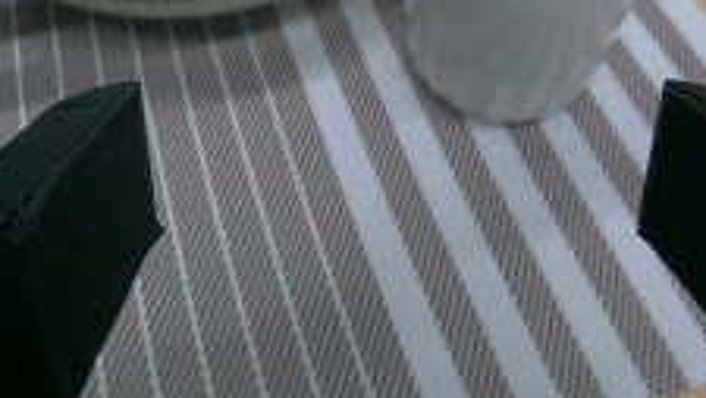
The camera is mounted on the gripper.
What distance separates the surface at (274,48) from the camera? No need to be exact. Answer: approx. 23 cm
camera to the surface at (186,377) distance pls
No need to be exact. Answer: approx. 18 cm
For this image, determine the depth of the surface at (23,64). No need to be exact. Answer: approx. 23 cm
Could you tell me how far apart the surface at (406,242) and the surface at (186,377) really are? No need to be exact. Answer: approx. 7 cm
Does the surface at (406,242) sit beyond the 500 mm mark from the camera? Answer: nope
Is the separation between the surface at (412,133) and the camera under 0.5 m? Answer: yep
